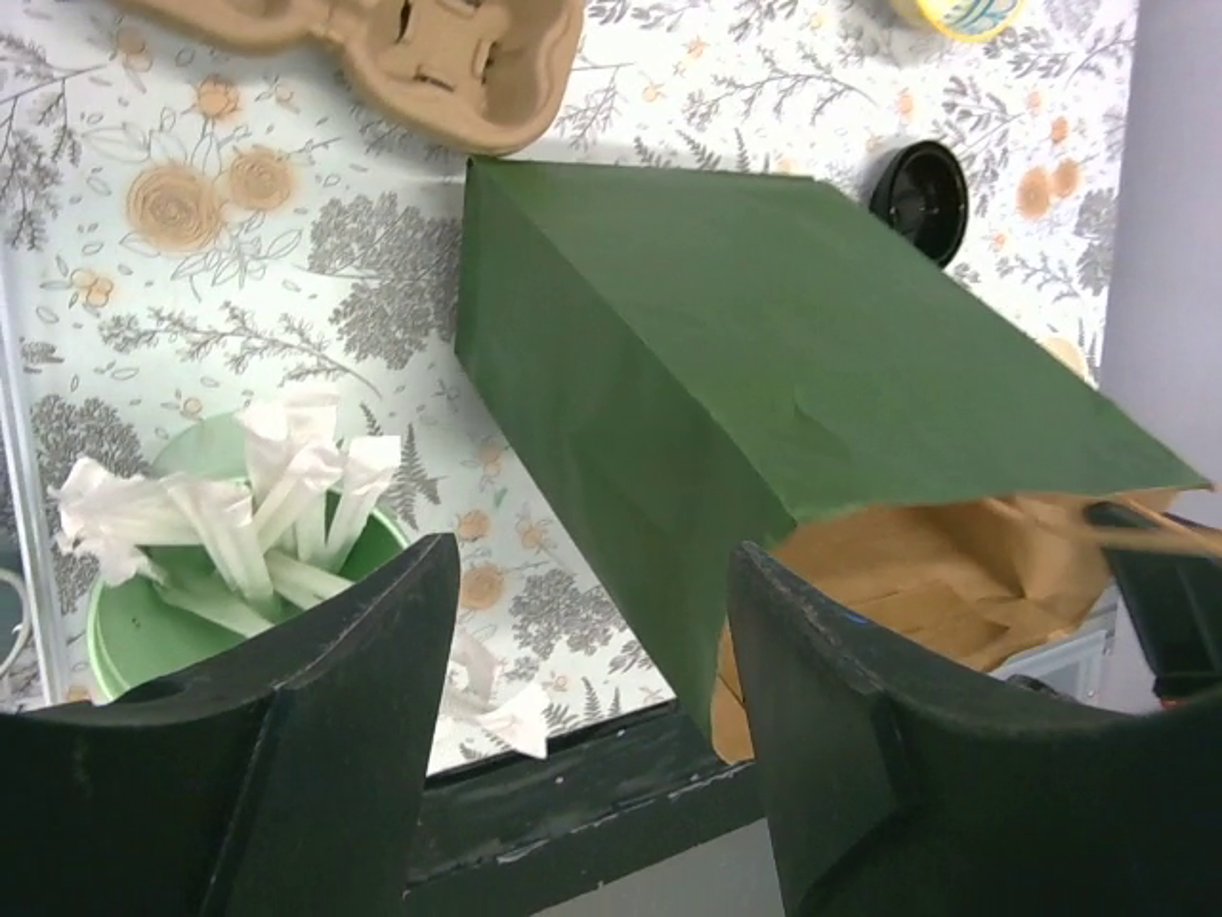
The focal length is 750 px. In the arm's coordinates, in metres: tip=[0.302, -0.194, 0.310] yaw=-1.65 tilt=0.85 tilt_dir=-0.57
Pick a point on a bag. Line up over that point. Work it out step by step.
Bag: pixel (718, 362)
Spot straight below the gripper: (343, 424)
Error right in the picture ~ 0.086 m
Error up in the picture ~ 0.036 m
Picture right, in the arm's axes = (cos(yaw), sin(yaw)) = (cos(-1.65), sin(-1.65)) = (-0.079, -0.997)
Picture up, in the arm's axes = (-sin(yaw), cos(yaw)) = (0.997, -0.079)
Move = error right * picture right + error up * picture up = 0.086 * (-0.079, -0.997) + 0.036 * (0.997, -0.079) = (0.029, -0.089) m
Target = tip + move = (0.302, -0.194) + (0.029, -0.089) = (0.331, -0.283) m
Distance to move = sqrt(0.029**2 + (-0.089)**2) = 0.094 m
Lined up before moving (within 0.02 m)? 0.094 >= 0.02, so no
